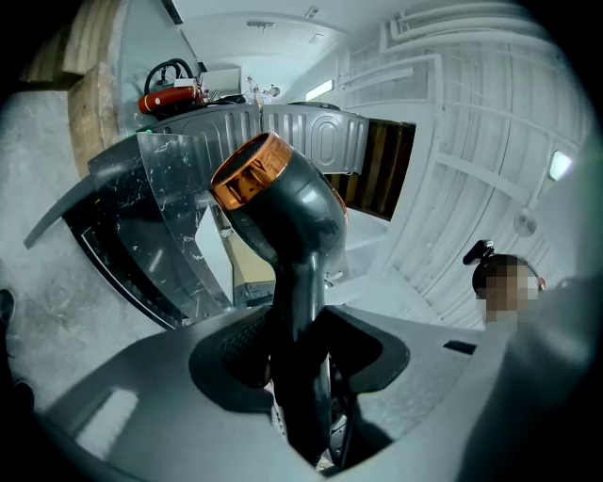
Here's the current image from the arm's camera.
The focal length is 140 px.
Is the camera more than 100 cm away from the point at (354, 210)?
yes
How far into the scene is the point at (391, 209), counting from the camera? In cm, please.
Looks like 179.8 cm.
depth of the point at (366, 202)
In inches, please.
Close to 77.7 in.
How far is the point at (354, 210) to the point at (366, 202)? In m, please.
roughly 0.208 m
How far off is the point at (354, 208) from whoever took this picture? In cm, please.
207.3 cm, roughly.
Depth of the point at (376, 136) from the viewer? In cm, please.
The camera is 140.8 cm from the point at (376, 136).
